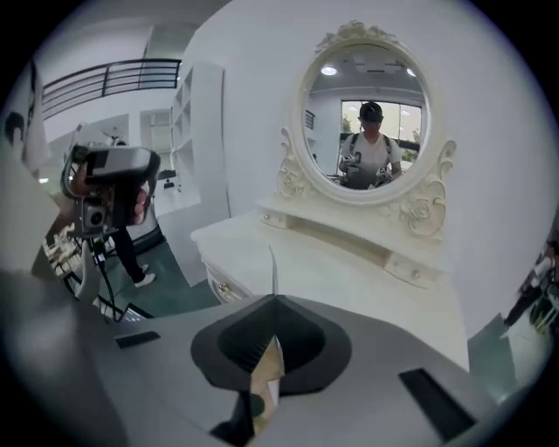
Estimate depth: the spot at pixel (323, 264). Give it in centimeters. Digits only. 36.9
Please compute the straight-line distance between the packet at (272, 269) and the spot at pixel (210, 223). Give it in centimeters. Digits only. 95.2
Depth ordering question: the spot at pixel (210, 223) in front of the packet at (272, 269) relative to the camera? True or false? False.
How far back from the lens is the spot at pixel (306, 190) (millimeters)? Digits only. 546
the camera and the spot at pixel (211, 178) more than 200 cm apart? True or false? False.
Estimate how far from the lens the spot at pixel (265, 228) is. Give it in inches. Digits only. 22.3
